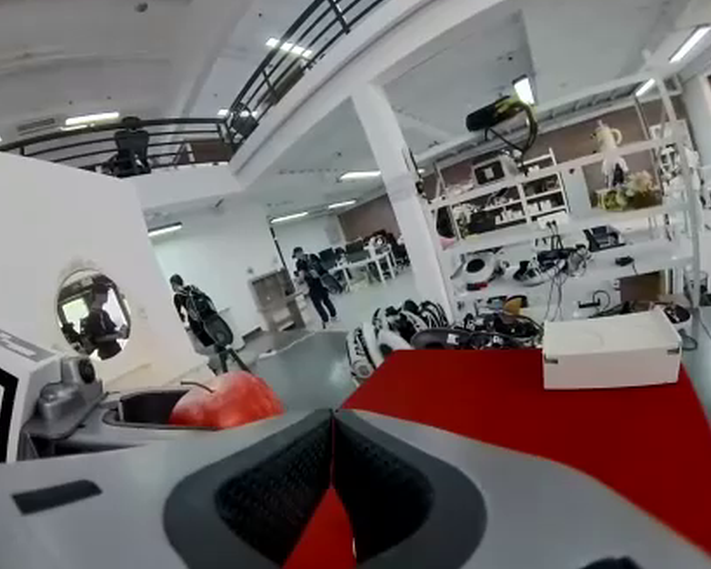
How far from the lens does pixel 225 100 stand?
528.0 cm

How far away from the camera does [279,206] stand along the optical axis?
5162 millimetres

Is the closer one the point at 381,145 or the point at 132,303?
the point at 132,303

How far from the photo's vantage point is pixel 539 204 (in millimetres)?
5568

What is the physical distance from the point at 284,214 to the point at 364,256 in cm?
195.4

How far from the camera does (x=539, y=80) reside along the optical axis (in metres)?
2.760

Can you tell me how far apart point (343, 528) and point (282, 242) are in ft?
17.289

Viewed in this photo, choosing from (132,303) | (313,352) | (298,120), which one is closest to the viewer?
(132,303)

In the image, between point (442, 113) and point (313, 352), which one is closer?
point (313, 352)

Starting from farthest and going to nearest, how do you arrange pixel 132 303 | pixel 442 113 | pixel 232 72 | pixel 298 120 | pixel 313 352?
1. pixel 232 72
2. pixel 442 113
3. pixel 313 352
4. pixel 298 120
5. pixel 132 303

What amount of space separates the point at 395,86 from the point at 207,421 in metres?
3.446

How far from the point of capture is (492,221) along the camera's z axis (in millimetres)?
4154

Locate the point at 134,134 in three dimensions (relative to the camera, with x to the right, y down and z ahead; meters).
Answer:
(-2.979, -2.070, 2.624)

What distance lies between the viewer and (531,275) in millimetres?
1830

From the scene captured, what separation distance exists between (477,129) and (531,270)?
112.7 cm

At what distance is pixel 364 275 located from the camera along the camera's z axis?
616.1 cm

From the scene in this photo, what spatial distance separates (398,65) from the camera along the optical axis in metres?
1.800

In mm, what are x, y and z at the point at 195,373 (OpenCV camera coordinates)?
(-878, 492, 1265)

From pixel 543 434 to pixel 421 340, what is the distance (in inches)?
65.70

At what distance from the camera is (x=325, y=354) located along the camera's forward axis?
3071 millimetres

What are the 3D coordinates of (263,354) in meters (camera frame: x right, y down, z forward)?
(-1.342, 1.021, 3.639)

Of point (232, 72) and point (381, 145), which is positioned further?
point (232, 72)

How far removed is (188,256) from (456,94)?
16.182 feet
